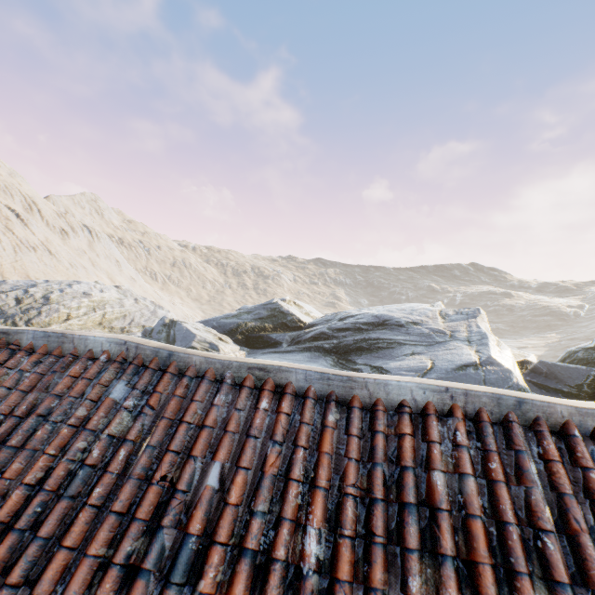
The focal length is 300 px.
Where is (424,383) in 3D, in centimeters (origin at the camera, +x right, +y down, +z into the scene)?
(100, 68, 236)

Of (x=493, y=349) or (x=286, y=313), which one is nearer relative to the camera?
(x=493, y=349)

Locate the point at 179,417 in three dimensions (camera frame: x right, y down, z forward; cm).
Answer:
(-96, 99, 244)

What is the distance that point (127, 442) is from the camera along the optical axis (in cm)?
226

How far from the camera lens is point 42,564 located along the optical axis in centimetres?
181

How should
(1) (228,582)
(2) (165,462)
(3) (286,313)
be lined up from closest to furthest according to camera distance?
(1) (228,582), (2) (165,462), (3) (286,313)

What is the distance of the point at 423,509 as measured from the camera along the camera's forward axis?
1871 millimetres

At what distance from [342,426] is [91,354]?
251 centimetres

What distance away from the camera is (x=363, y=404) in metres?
2.41

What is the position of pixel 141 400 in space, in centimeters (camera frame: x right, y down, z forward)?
(-135, 89, 257)

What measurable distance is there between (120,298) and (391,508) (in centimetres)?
3259

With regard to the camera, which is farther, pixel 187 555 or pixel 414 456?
pixel 414 456

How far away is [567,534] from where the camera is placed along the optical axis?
5.65 ft

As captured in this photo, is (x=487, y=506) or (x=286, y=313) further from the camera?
(x=286, y=313)

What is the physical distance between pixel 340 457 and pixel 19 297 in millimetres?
31167

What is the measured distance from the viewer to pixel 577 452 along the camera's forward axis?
199cm

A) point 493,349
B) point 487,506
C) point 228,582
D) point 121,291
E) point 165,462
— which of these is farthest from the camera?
point 121,291

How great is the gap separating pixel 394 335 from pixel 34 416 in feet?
56.0

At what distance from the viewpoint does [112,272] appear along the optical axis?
243 feet

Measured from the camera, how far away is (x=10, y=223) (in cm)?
5241

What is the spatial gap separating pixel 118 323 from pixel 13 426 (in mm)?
27227

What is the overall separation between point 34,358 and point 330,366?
574 inches

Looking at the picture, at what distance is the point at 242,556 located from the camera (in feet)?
5.70
